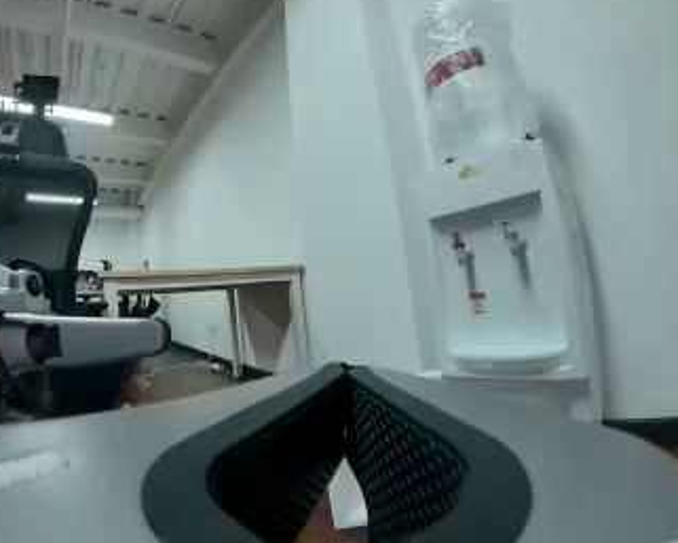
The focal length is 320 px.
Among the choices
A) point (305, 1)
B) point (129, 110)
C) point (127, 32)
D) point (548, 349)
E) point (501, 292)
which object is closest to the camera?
point (548, 349)

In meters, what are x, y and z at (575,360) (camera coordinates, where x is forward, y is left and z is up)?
(0.483, -0.409, -0.171)

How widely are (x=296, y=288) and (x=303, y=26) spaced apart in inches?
54.36

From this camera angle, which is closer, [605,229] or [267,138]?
[605,229]

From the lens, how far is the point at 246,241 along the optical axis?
2.372 meters

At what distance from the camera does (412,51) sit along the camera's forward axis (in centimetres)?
112.9

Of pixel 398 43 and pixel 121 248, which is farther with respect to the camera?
pixel 121 248

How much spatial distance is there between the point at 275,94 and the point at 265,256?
1146 mm

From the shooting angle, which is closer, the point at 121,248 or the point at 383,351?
the point at 383,351

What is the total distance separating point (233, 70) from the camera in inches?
97.38

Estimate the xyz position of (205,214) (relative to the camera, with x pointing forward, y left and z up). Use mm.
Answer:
(2967, 1307, 529)

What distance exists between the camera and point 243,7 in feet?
6.994

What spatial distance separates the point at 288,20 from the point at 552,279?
1.777 m

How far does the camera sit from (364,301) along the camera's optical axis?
1124mm

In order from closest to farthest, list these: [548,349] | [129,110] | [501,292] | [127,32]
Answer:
[548,349]
[501,292]
[127,32]
[129,110]

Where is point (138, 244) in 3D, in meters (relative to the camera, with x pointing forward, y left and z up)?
(5.267, 3.623, 0.391)

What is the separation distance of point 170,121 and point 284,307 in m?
3.579

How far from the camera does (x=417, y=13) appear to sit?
3.539ft

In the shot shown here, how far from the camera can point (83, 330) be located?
0.164 m

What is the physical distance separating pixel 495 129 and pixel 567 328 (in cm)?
42.8

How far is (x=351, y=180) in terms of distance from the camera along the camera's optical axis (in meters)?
1.125

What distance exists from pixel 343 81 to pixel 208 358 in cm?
288.1

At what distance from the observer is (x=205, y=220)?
2.972 metres
